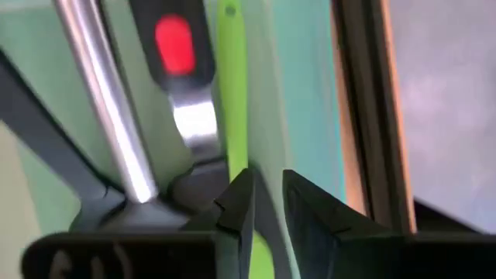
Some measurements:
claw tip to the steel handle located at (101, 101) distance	0.080 metres.
